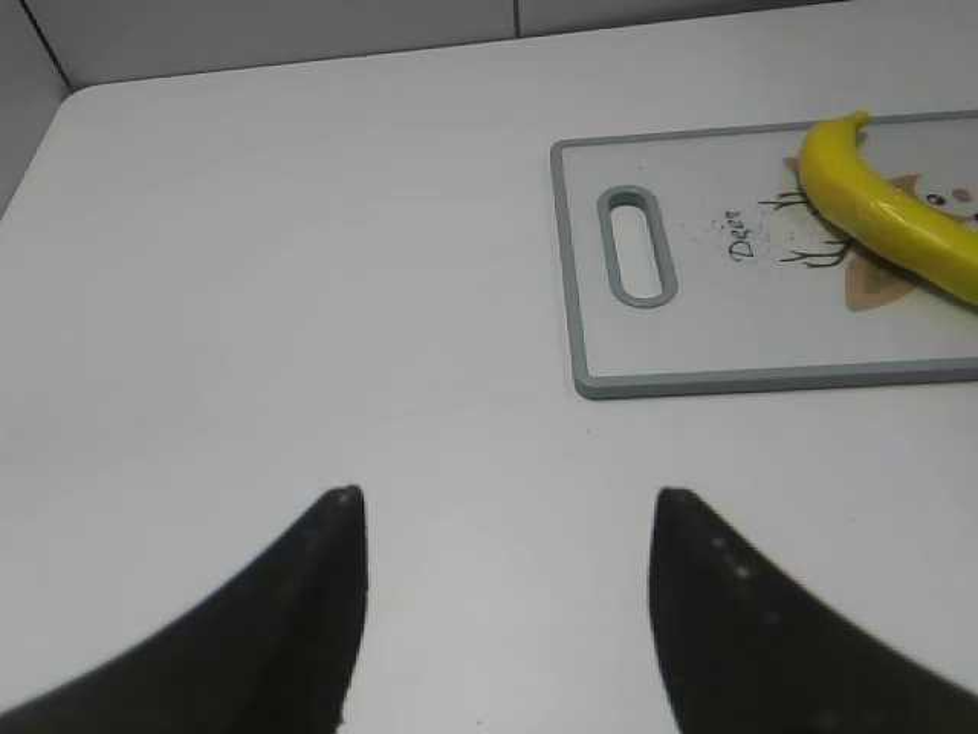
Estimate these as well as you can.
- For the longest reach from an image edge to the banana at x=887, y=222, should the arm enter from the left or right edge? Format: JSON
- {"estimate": "left"}
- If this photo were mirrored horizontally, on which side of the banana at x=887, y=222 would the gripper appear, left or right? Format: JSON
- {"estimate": "right"}
